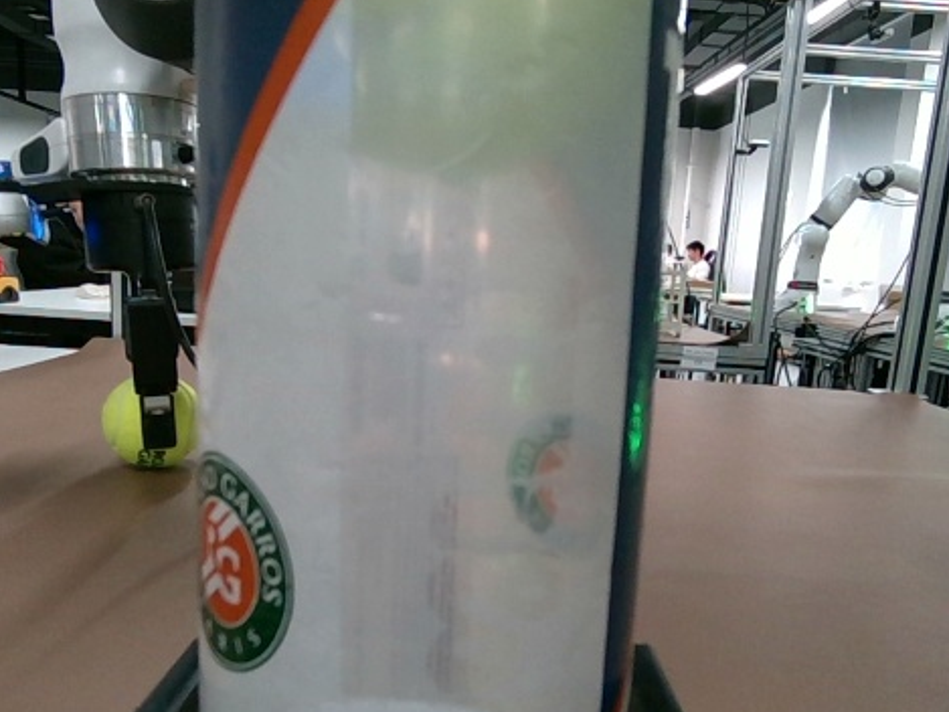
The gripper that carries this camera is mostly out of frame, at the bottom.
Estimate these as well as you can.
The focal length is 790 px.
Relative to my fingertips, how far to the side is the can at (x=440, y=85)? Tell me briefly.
Best guess: 0.7 cm right.
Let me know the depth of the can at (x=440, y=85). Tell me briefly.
It's about 8.7 cm away.
